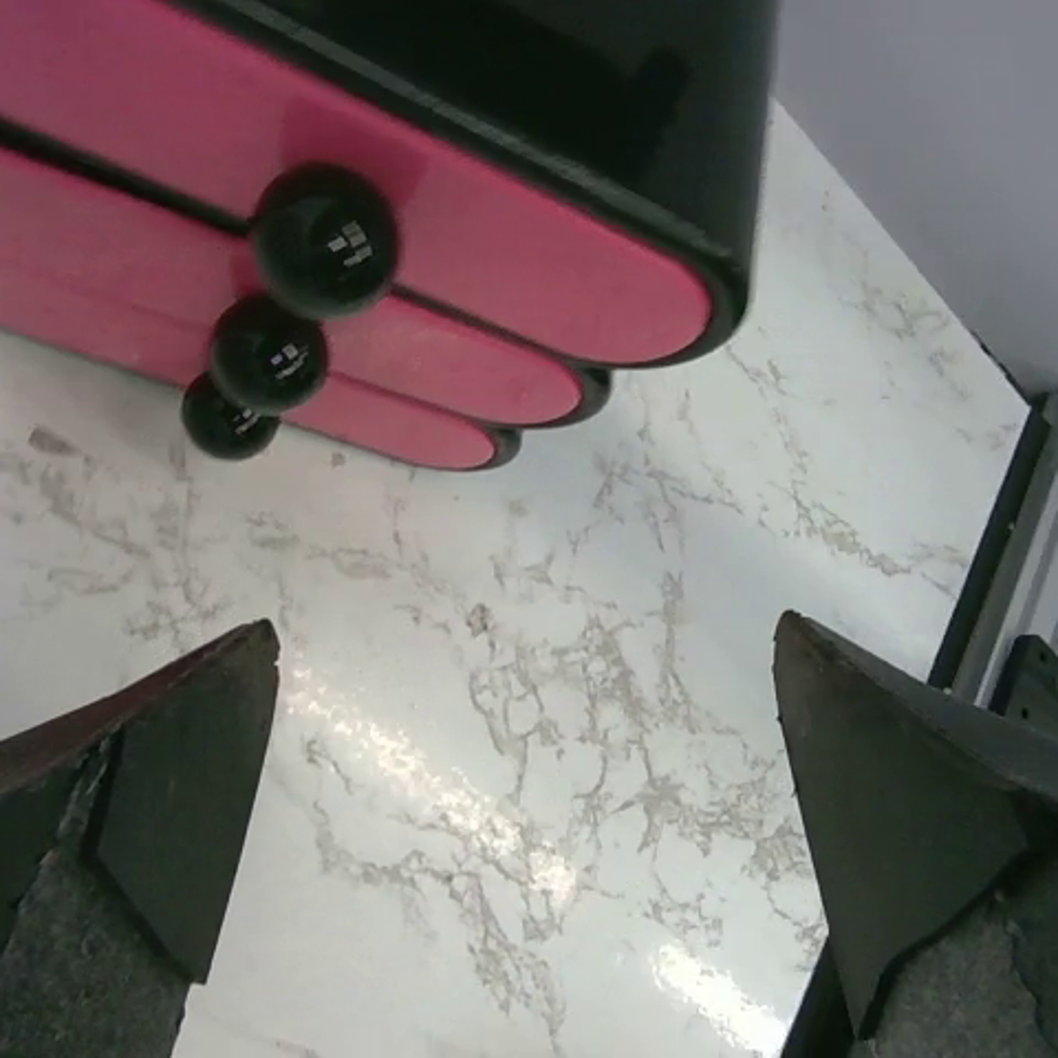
Any idea how wide the black knob at pixel (327,230) is in centimeters?
=> Roughly 2.8cm.
